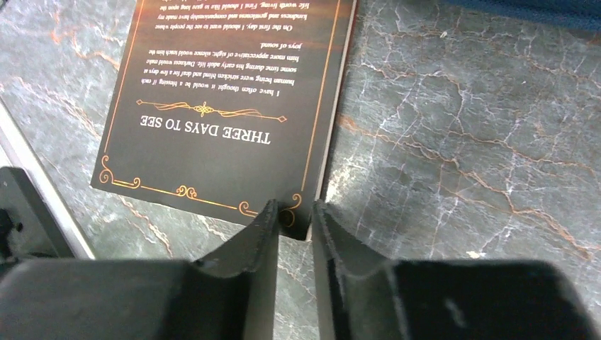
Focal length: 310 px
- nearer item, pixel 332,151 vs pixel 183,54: Pixel 332,151.
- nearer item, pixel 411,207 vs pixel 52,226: Pixel 411,207.
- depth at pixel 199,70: 18.7 centimetres.
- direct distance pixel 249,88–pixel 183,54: 5.5 centimetres.
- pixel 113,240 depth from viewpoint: 19.1 centimetres.
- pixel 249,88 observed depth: 17.5 centimetres.
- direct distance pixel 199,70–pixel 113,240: 11.9 centimetres.
